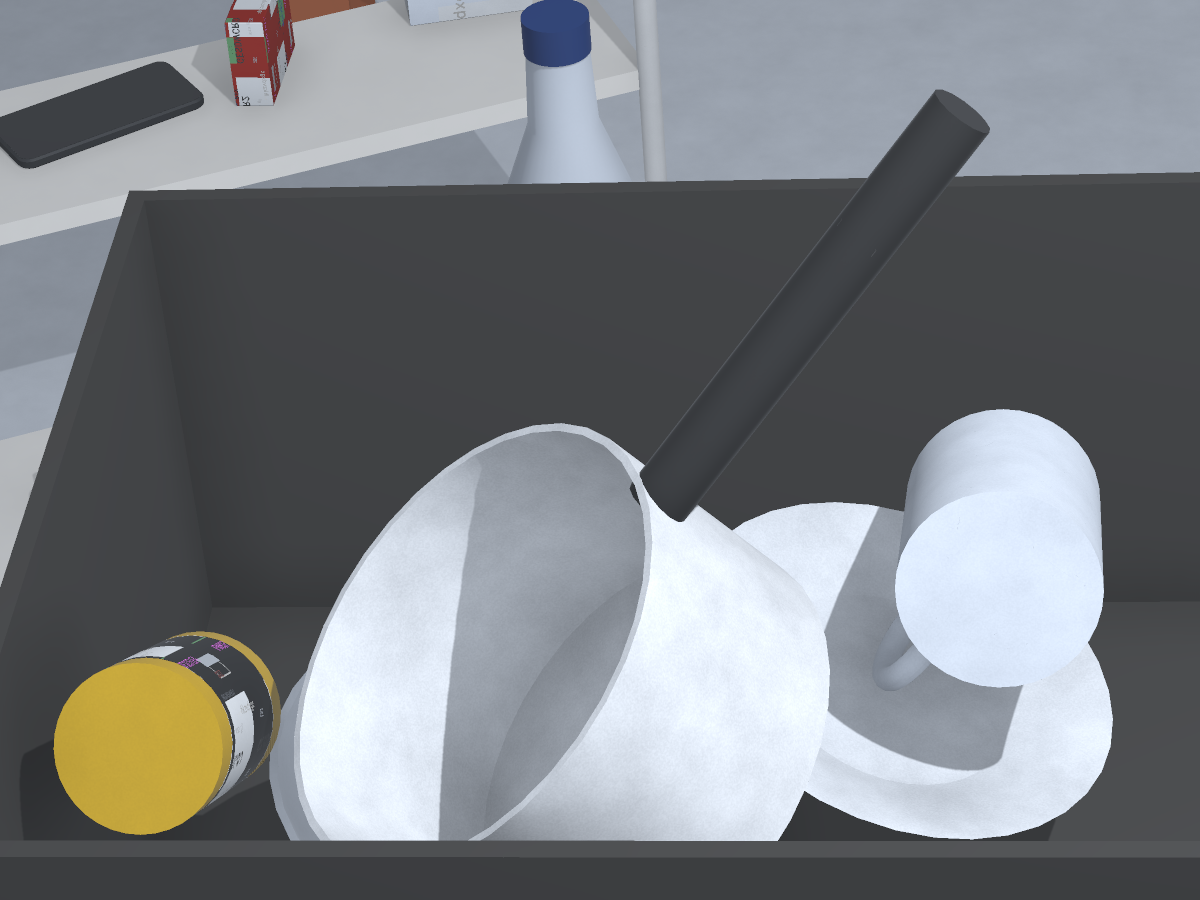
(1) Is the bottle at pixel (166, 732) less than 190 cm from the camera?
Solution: yes
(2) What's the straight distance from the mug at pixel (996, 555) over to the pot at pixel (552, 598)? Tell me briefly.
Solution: My estimate is 17 cm.
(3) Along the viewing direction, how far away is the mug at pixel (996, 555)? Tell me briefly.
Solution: Roughly 131 cm from the viewpoint.
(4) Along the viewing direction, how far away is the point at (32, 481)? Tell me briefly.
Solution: 277 cm or so.
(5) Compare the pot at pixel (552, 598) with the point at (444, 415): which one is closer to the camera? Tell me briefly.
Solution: That's the pot at pixel (552, 598).
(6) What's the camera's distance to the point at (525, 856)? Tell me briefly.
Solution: I'd say 112 cm.
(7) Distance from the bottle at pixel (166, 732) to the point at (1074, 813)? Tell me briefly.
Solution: Roughly 41 cm in a straight line.
